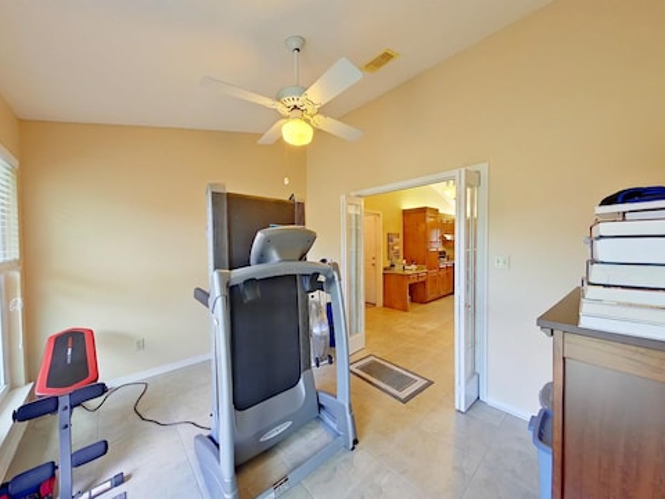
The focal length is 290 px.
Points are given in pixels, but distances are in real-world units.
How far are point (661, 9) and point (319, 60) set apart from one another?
7.04 feet

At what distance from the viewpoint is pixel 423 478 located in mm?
1761

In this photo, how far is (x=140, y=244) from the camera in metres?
3.08

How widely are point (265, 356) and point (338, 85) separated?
1.82m

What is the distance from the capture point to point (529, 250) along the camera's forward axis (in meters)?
2.22

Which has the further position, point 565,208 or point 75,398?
point 565,208

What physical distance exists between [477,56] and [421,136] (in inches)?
29.9

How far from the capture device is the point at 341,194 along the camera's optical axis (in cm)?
377

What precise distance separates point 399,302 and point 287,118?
15.0 feet

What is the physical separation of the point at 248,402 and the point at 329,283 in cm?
93

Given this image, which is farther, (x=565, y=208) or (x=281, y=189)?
(x=281, y=189)

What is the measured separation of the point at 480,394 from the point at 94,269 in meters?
3.80

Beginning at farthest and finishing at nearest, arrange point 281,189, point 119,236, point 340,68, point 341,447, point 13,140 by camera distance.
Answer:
point 281,189 > point 119,236 > point 13,140 > point 341,447 > point 340,68

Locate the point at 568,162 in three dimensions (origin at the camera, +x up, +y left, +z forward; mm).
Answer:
(613, -1673, 2012)

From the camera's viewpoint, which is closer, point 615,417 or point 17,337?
point 615,417

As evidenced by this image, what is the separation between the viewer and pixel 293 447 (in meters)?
2.05

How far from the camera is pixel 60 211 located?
272 centimetres

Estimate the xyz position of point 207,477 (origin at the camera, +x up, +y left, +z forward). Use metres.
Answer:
(-1.35, 0.74, 1.73)

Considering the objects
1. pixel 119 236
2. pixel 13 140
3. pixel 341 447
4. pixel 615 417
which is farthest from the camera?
pixel 119 236

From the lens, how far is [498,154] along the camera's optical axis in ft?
7.75

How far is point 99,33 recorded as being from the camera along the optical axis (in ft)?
5.99

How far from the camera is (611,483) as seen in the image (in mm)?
650

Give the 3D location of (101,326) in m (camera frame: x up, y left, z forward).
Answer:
(-0.76, 2.28, 2.92)
